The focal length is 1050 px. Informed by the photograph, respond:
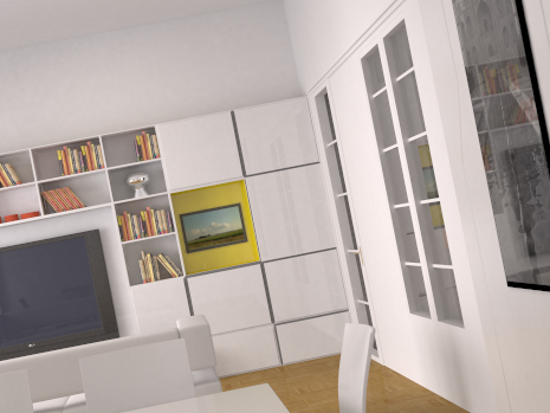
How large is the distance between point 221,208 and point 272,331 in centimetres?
130

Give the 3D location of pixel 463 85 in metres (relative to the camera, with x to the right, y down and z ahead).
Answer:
(0.84, -0.54, 4.79)

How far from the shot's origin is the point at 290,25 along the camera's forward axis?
10.3 metres

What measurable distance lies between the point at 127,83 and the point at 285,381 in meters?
3.39

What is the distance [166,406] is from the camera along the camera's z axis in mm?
4087

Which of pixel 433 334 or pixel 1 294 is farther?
pixel 1 294

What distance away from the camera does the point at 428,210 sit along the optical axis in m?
6.63

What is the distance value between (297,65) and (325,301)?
233 centimetres

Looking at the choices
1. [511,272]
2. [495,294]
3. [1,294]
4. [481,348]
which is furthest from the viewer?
[1,294]

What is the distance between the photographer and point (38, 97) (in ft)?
33.4

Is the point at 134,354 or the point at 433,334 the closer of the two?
the point at 134,354

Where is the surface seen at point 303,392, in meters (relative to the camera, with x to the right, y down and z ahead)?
(0.22, 1.46, 8.23)

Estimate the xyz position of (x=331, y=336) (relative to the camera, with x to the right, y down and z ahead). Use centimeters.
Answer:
(54, 124, 1001)

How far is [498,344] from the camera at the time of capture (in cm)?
500

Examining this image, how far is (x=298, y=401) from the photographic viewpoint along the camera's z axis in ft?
25.7

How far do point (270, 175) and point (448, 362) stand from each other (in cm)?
375

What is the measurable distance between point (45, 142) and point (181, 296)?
80.0 inches

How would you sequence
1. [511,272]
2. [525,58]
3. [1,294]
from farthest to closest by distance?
[1,294] > [511,272] > [525,58]

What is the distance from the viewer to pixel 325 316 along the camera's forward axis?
10012mm

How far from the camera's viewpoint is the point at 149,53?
33.8 ft

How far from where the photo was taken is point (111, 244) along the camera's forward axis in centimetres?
1012

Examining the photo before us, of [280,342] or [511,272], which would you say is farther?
[280,342]

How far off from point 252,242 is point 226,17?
2.24 m
